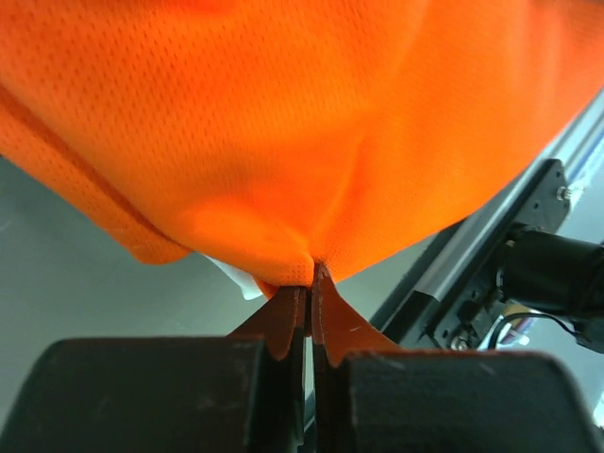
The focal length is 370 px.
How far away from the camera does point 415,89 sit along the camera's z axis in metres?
0.140

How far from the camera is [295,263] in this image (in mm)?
120

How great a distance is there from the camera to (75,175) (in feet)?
0.333

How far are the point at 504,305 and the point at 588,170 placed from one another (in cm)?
18.6

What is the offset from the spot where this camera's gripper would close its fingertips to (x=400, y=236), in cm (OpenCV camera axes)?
(3.8, -1.5, 0.5)

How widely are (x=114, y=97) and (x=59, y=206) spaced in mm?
66

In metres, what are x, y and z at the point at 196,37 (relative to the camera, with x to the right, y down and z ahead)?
(-0.029, -0.049, 0.095)

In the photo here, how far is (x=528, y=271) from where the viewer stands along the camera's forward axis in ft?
0.908

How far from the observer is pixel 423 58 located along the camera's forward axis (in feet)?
0.447

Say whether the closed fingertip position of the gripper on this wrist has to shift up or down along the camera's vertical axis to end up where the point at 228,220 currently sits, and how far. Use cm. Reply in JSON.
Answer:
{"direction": "up", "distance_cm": 2.1}

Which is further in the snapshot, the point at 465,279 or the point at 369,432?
the point at 465,279

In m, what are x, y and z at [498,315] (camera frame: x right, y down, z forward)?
(0.168, 0.078, 0.321)

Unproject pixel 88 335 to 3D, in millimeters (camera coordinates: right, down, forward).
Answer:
(-91, 45, 151)

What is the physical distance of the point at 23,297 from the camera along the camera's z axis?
0.444 ft

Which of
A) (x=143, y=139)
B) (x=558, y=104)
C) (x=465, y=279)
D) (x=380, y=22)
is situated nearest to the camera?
(x=143, y=139)

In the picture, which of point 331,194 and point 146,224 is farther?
point 331,194

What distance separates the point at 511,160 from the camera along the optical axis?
0.569 ft

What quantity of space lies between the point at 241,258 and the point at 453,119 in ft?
0.342

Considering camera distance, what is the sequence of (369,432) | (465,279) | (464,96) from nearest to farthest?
(369,432) < (464,96) < (465,279)

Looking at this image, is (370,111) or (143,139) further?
(370,111)

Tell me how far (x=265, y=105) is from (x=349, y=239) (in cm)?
5.9

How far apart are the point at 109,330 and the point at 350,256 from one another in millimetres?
107

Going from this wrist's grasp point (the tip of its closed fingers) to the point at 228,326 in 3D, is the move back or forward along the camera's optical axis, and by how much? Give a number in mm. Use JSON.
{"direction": "forward", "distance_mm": 38}

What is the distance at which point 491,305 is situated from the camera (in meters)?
0.305

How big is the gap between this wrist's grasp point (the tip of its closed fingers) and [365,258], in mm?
24

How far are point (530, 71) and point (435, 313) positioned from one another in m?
0.180

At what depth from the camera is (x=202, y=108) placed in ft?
0.332
